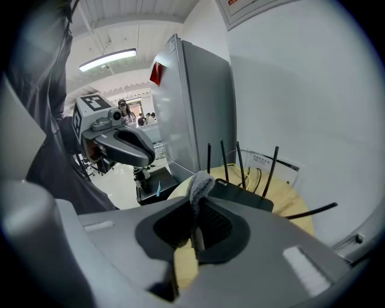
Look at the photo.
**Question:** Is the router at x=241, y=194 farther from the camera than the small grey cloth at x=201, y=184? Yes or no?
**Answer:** yes

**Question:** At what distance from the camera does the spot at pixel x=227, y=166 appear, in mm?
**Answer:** Approximately 541 millimeters.

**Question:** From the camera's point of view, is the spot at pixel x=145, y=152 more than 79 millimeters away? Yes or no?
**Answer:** yes

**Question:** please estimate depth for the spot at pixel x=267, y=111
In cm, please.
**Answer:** Approximately 35.8 centimeters.

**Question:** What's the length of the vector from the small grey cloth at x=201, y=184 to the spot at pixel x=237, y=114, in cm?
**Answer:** roughly 57.4 centimeters

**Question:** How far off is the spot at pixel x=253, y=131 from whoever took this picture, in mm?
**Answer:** Maybe 460 millimeters.

